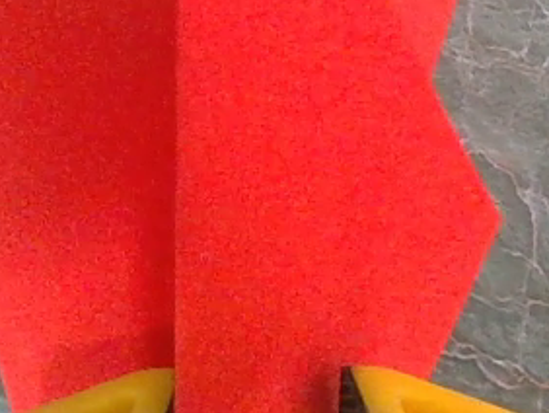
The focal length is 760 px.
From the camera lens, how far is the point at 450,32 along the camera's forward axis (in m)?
0.15

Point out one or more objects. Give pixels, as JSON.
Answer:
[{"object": "red paper", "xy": [261, 47]}]

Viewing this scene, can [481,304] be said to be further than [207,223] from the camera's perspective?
Yes

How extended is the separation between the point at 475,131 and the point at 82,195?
75mm

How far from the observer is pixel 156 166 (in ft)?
0.37

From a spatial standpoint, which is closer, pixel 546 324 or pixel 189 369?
pixel 189 369

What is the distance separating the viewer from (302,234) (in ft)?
0.29

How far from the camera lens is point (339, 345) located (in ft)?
0.32

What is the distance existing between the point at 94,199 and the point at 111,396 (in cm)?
3.6

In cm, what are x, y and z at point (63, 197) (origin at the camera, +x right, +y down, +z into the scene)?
(-3.1, -0.1, 11.1)

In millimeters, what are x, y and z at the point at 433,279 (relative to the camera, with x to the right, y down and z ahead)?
(23, 10, 113)

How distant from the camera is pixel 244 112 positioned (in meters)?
0.08

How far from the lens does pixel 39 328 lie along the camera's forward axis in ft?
0.35

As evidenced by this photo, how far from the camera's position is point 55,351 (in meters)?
0.11

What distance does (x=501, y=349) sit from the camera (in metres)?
0.13

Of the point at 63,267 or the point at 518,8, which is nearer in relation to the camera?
the point at 63,267

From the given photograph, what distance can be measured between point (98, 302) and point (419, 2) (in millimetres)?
81

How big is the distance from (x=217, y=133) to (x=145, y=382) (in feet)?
0.10
